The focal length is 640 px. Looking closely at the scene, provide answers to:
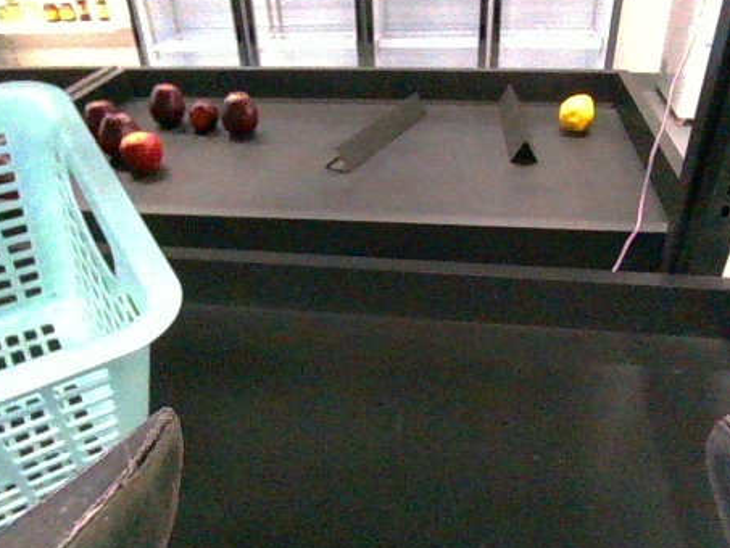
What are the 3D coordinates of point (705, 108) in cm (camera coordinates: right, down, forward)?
(35.8, -17.4, 66.2)

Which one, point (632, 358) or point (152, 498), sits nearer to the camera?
point (152, 498)

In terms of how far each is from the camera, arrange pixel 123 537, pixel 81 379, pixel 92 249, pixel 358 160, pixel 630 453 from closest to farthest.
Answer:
pixel 123 537, pixel 81 379, pixel 92 249, pixel 630 453, pixel 358 160

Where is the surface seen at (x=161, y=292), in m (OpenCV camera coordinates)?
(-0.103, 0.010, 0.332)

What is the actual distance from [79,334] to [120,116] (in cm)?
83.9

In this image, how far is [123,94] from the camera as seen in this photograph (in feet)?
5.00

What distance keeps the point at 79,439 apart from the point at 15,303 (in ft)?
0.78

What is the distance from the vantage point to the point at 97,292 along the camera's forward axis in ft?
1.46

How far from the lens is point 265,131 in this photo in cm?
134.6

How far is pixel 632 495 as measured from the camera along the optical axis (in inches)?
21.69

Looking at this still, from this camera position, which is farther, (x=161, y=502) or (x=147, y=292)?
(x=147, y=292)

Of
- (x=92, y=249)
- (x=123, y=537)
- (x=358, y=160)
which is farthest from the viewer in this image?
(x=358, y=160)

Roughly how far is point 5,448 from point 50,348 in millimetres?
232

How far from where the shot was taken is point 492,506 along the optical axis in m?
0.55

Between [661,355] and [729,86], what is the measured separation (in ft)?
0.96

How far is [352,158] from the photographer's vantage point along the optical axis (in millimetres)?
1182

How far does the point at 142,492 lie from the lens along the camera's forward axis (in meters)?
0.08

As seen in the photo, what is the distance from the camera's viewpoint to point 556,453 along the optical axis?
1.956ft

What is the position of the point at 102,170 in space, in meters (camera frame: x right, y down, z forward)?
(-0.165, -0.065, 0.412)

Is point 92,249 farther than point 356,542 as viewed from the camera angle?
No

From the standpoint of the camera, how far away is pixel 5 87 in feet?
1.52

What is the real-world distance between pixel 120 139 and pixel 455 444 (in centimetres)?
91.8
